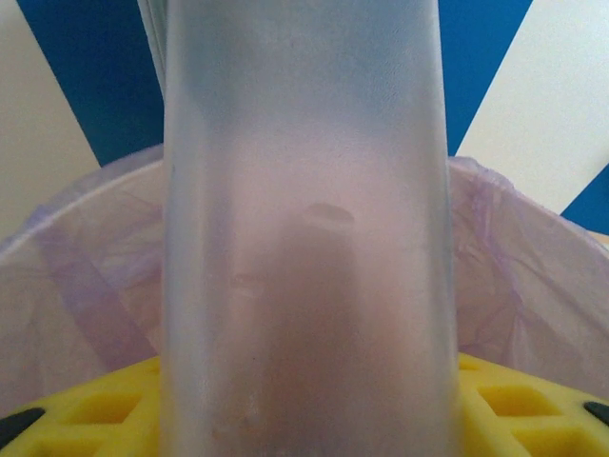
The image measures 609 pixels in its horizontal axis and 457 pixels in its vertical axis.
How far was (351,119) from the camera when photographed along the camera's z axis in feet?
0.209

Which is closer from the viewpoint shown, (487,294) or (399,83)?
(399,83)

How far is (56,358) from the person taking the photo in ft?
0.524

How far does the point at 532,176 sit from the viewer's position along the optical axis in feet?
1.166

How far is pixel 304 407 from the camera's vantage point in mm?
62

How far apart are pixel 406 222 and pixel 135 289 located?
6.21 inches

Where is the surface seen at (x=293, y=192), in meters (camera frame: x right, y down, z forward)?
(-0.002, -0.006, 0.062)

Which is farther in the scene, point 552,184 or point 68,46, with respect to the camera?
point 552,184

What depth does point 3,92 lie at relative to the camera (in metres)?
0.212

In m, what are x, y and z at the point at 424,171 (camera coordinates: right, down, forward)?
(0.021, -0.010, 0.067)

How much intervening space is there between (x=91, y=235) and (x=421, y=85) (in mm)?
138

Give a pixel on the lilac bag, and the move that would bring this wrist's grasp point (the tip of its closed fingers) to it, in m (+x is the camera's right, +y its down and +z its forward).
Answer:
(533, 276), offset (0.099, -0.013, 0.070)

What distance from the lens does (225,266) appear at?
0.213 ft

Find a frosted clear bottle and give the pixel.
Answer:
(304, 219)

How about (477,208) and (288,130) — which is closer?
(288,130)

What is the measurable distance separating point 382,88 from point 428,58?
0.52 inches

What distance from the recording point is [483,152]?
0.353 meters

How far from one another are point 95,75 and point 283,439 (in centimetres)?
30.0

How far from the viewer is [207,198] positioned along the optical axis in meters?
0.067
